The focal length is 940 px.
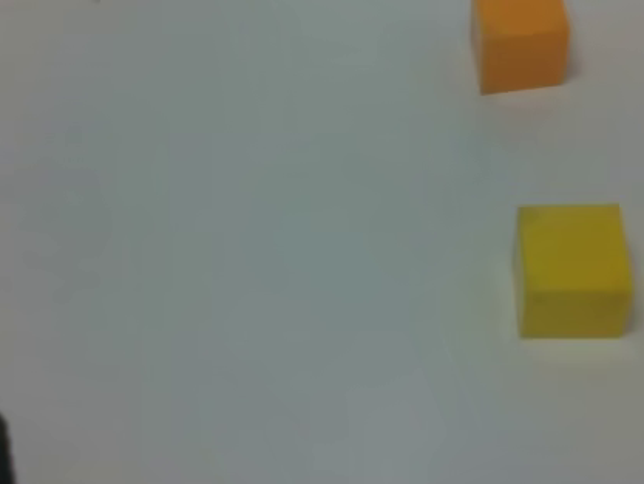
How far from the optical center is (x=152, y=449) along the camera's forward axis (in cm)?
35.1

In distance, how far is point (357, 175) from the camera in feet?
1.383

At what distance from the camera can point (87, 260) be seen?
0.401 m

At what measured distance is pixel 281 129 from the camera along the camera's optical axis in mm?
441

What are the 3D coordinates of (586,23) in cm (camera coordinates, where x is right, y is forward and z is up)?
(13.1, 46.9, 10.9)

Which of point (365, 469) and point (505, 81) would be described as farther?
point (505, 81)

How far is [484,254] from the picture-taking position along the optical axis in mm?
392

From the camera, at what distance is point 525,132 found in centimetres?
43.0

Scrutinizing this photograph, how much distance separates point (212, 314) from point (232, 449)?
0.059 metres

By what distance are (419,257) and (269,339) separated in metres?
0.072

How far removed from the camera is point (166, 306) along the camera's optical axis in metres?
0.387

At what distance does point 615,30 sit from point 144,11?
24.1cm

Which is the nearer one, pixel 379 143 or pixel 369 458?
pixel 369 458

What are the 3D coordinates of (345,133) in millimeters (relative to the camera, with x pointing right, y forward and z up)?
(11, 437, 50)

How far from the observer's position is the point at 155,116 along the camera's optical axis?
0.449m

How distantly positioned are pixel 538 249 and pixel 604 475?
0.082m

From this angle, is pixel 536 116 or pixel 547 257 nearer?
pixel 547 257

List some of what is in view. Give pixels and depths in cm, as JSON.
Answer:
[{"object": "yellow cube", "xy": [573, 271], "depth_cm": 34.3}, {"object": "orange cube", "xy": [521, 31], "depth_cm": 41.7}]
